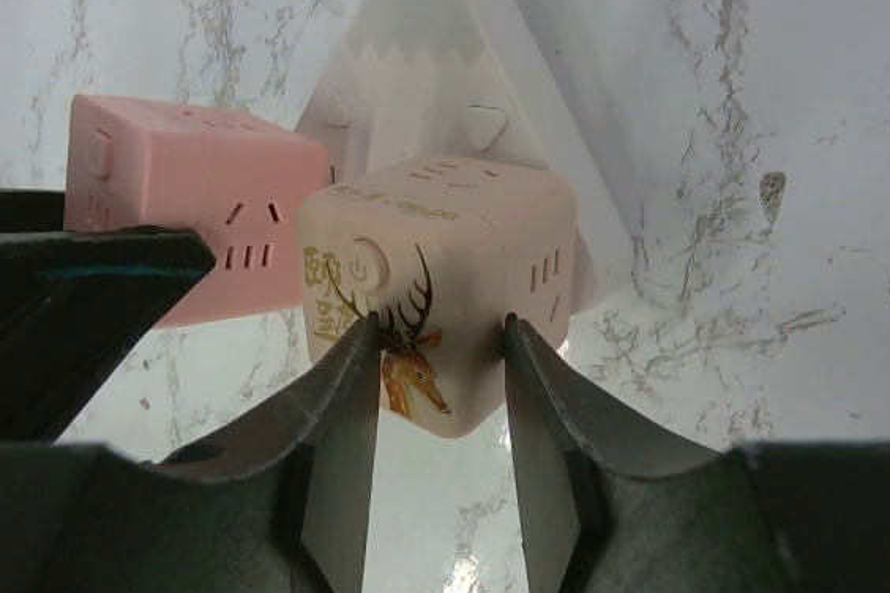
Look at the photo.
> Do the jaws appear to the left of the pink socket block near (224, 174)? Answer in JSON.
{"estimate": false}
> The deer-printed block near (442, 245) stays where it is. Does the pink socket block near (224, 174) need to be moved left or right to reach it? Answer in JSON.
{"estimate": "right"}
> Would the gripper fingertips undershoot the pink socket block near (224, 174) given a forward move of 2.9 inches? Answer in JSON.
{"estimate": false}
